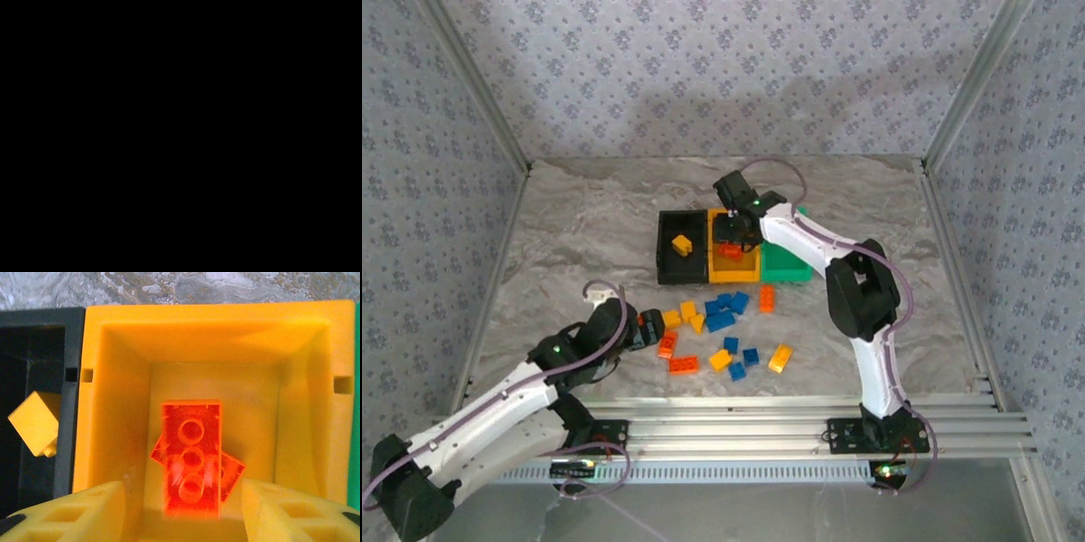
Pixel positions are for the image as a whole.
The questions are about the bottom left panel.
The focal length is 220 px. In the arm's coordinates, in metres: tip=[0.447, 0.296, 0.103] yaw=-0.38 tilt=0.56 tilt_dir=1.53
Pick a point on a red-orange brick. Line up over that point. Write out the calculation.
Red-orange brick: at (191, 452)
Where the gripper would land: (194, 473)
Offset right in the image ≈ -0.001 m
Offset up in the image ≈ 0.013 m
Image right, in the arm's axes = (cos(yaw), sin(yaw)) = (cos(-0.38), sin(-0.38)) = (0.929, -0.371)
Image up, in the arm's axes = (-sin(yaw), cos(yaw)) = (0.371, 0.929)
Move = offset right × image right + offset up × image up = -0.001 × (0.929, -0.371) + 0.013 × (0.371, 0.929) = (0.004, 0.012) m
Goal = tip + move = (0.447, 0.296) + (0.004, 0.012) = (0.451, 0.308) m
Length of the move = √(0.004² + 0.012²) = 0.013 m
Lined up to begin with (within 0.02 m)? 0.013 < 0.02, so yes
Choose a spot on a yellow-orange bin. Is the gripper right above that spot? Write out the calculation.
Yellow-orange bin: at (119, 384)
Where the gripper would land: (194, 473)
Offset right in the image ≈ -0.040 m
Offset up in the image ≈ 0.052 m
Image right, in the arm's axes = (cos(yaw), sin(yaw)) = (cos(-0.38), sin(-0.38)) = (0.929, -0.371)
Image up, in the arm's axes = (-sin(yaw), cos(yaw)) = (0.371, 0.929)
Move = offset right × image right + offset up × image up = -0.040 × (0.929, -0.371) + 0.052 × (0.371, 0.929) = (-0.018, 0.063) m
Goal = tip + move = (0.447, 0.296) + (-0.018, 0.063) = (0.429, 0.359) m
Length of the move = √((-0.018)² + 0.063²) = 0.066 m
Lined up (within 0.02 m)? 0.066 ≥ 0.02, so no
